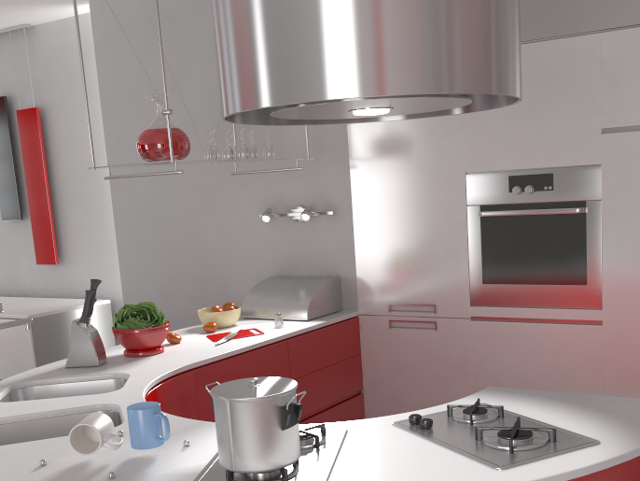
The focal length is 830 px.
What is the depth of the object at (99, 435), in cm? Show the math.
Endpoints: (69, 434), (123, 434)
Real size ≈ 13.2 cm
Apparent size = 123 − 69 = 54 px
Depth = focal length × real size / apparent size = 830 × 13.2 / 54 = 202.9 cm
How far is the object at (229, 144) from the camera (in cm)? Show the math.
Endpoints: (230, 131), (229, 160)
Real size ≈ 13.1 cm
Apparent size = √((230 − 229)² + (160 − 131)²) = 29 px
Depth = focal length × real size / apparent size = 830 × 13.1 / 29 = 374.9 cm
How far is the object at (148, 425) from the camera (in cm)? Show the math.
Endpoints: (148, 401), (148, 449)
Real size ≈ 11.7 cm
Apparent size = 449 − 401 = 48 px
Depth = focal length × real size / apparent size = 830 × 11.7 / 48 = 202.3 cm
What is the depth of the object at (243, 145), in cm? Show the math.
Endpoints: (243, 129), (240, 159)
Real size ≈ 13.9 cm
Apparent size = √((243 − 240)² + (159 − 129)²) = 30 px
Depth = focal length × real size / apparent size = 830 × 13.9 / 30 = 384.6 cm
